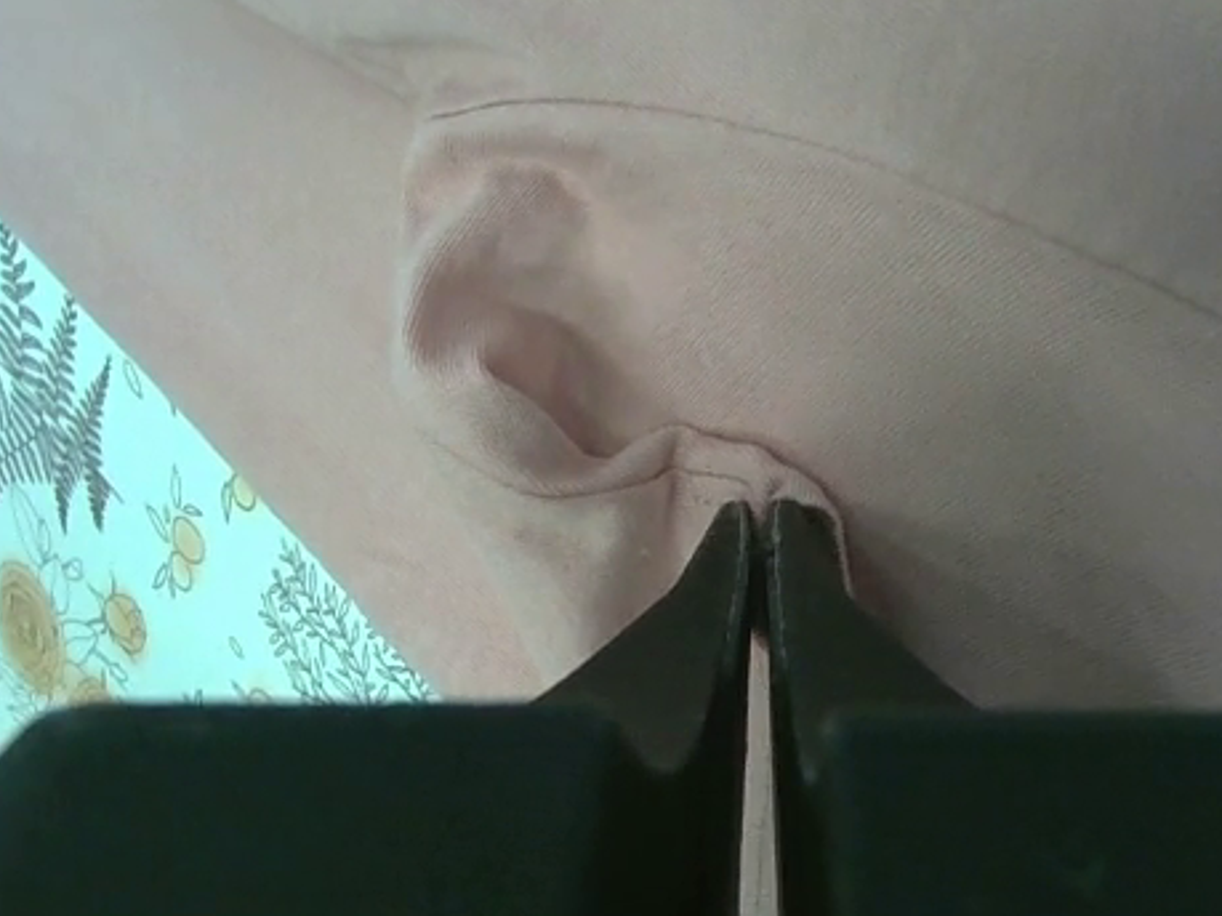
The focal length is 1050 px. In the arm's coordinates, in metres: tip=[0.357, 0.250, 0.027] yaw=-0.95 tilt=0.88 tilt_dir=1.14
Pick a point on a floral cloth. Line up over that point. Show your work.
Floral cloth: pixel (97, 555)
Where the gripper would land: (785, 516)
Error right in the picture ≈ -0.213 m
Error up in the picture ≈ -0.041 m
Picture right, in the arm's axes = (cos(yaw), sin(yaw)) = (cos(-0.95), sin(-0.95)) = (0.582, -0.813)
Picture up, in the arm's axes = (-sin(yaw), cos(yaw)) = (0.813, 0.582)
Move = error right · picture right + error up · picture up = -0.213 · (0.582, -0.813) + (-0.041) · (0.813, 0.582) = (-0.157, 0.149) m
Goal = tip + move = (0.357, 0.250) + (-0.157, 0.149) = (0.200, 0.399) m
Length of the move = √((-0.157)² + 0.149²) = 0.216 m
Lined up before moving (within 0.02 m)? 0.216 ≥ 0.02, so no
